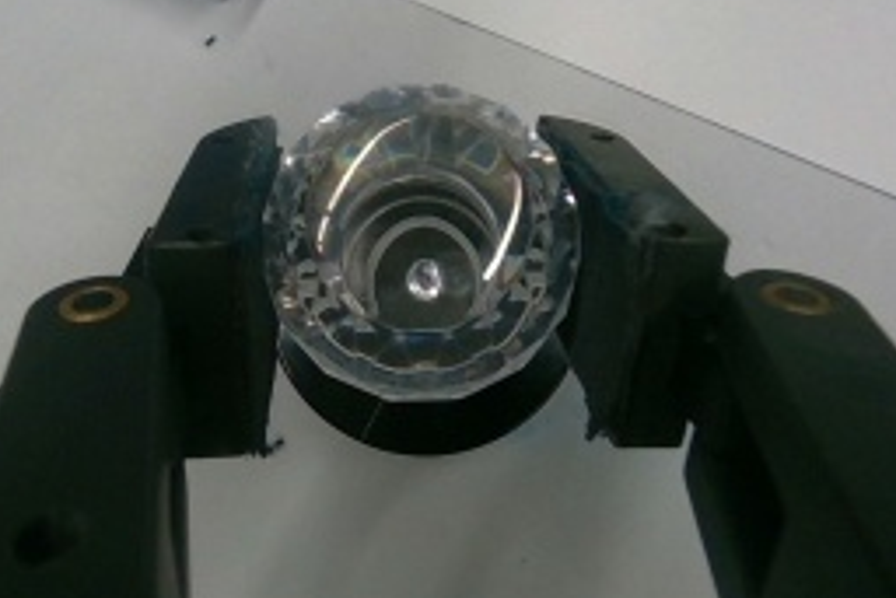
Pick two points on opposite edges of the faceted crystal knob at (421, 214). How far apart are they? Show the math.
Physical size ≈ 3.9 cm
Opposite edges: (421, 89), (421, 400)
Size in the image = 400 − 89 = 311 px
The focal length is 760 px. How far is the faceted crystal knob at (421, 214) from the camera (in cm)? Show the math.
Distance from the camera = focal length × physical size ÷ size in the image = 760 × 3.9 ÷ 311 = 9.5 cm
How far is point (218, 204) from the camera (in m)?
0.087
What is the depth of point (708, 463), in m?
0.078
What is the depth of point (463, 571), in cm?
13.7
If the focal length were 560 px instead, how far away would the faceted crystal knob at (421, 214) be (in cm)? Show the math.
Distance from the camera = focal length × physical size ÷ size in the image = 560 × 3.9 ÷ 311 = 7.0 cm
